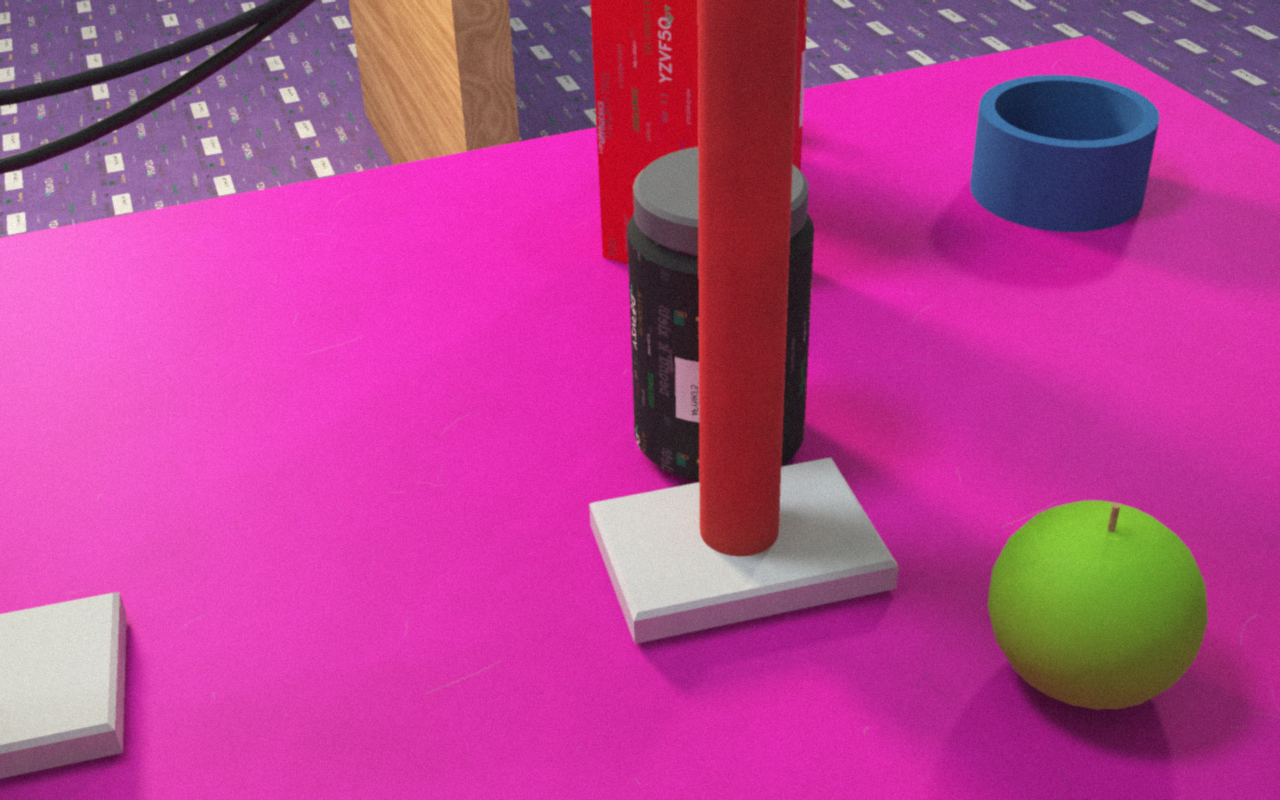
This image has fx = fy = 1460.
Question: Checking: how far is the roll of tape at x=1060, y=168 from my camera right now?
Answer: 0.740 m.

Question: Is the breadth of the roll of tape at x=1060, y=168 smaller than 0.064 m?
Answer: No.

